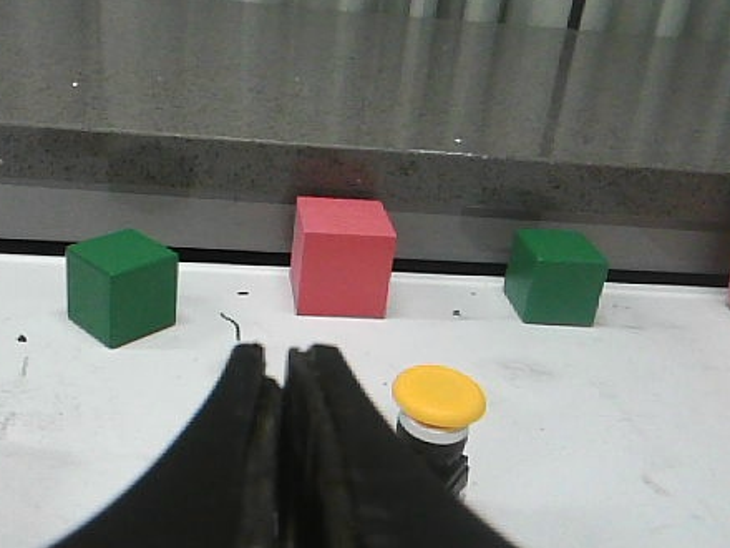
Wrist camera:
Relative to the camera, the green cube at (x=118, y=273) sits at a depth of 18 inches.
